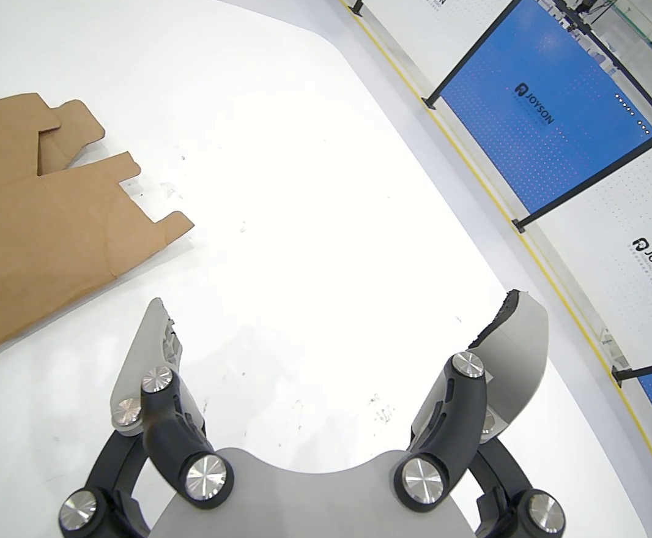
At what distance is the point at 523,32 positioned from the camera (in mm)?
2258

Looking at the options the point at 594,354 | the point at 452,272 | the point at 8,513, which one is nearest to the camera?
the point at 8,513

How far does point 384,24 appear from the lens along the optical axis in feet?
10.265

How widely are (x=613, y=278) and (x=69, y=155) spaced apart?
10.436 ft

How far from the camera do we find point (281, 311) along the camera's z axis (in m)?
0.233

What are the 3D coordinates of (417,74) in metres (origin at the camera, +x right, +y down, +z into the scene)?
(0.884, -1.946, 3.007)

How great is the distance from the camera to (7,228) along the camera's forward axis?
0.518 feet

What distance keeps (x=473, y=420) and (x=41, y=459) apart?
7.56 inches

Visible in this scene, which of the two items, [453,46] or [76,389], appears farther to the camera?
[453,46]

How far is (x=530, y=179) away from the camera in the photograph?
251.5 centimetres

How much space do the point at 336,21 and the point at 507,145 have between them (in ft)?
6.391

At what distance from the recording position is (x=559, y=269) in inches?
98.88

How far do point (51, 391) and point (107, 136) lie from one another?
196 mm

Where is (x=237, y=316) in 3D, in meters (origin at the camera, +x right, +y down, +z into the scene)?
(-0.070, 0.038, 0.213)

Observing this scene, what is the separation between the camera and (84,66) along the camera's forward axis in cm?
25.7

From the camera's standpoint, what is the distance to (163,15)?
0.351m

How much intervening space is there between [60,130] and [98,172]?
46mm

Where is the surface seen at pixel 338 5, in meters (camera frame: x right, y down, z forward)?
(0.100, -2.727, 3.058)

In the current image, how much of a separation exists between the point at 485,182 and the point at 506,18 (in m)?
1.305

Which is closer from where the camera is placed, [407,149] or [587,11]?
[407,149]

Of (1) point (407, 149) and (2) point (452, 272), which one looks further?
(1) point (407, 149)

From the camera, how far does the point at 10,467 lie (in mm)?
120

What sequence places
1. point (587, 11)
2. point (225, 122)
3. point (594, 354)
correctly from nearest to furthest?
1. point (225, 122)
2. point (594, 354)
3. point (587, 11)
